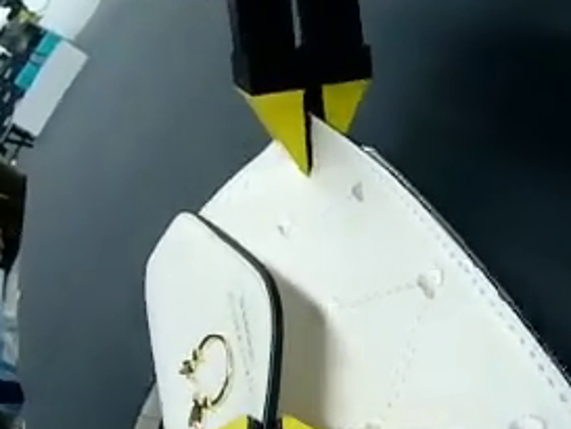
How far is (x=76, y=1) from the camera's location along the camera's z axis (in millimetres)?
4205

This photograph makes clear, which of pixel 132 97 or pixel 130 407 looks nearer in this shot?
pixel 130 407

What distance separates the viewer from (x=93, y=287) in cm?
39.4

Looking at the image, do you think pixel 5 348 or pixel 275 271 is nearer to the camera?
pixel 275 271

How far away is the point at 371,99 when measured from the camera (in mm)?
249

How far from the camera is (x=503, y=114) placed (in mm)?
184

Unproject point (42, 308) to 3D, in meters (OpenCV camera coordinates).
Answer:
(-0.300, 0.111, 0.480)

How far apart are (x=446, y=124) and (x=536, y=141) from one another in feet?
0.159

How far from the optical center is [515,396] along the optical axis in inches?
3.40

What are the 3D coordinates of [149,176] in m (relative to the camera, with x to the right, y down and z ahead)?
(-0.130, -0.038, 0.413)

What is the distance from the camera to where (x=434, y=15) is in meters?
0.246

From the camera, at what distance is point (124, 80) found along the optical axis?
2.292 feet

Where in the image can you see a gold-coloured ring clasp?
[206, 365]

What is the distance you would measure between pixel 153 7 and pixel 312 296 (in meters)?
0.928

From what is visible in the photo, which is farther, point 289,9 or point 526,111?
point 526,111

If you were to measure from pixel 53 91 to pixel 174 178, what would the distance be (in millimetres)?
1226

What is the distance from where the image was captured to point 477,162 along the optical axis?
0.182 m

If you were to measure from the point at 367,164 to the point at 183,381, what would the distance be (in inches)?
4.15
